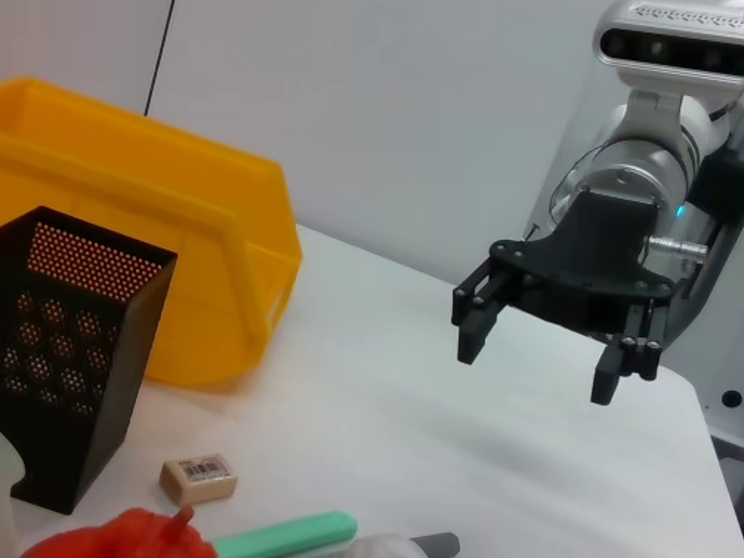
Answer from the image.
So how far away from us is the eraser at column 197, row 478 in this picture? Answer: 44 cm
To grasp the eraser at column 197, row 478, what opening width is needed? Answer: 2 cm
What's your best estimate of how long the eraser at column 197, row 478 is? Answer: 4 cm
